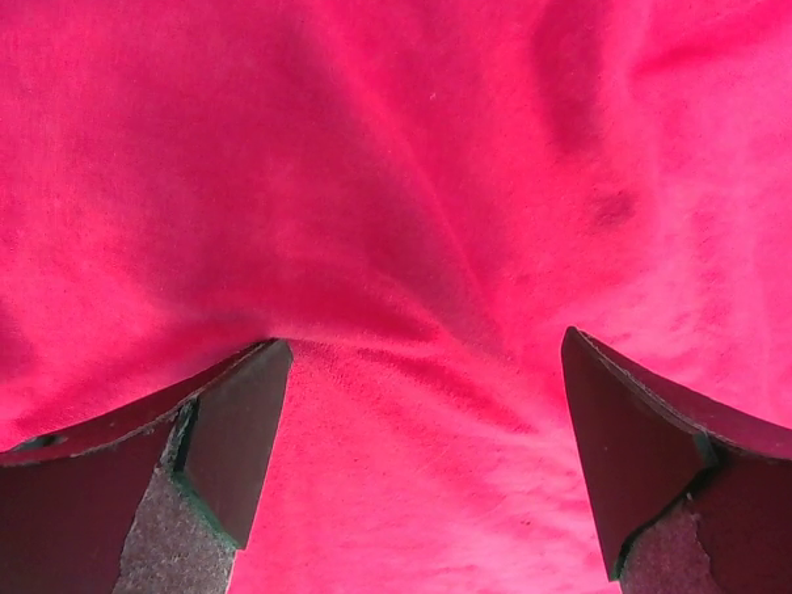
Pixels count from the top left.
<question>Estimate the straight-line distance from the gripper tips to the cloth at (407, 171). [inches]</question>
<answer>2 inches</answer>
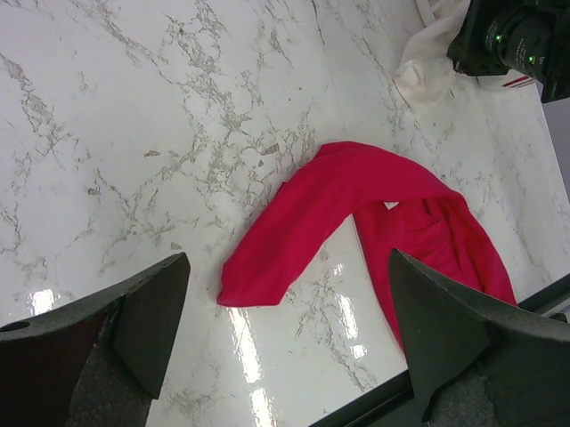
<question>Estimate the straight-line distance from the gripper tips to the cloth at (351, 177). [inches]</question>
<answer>10 inches</answer>
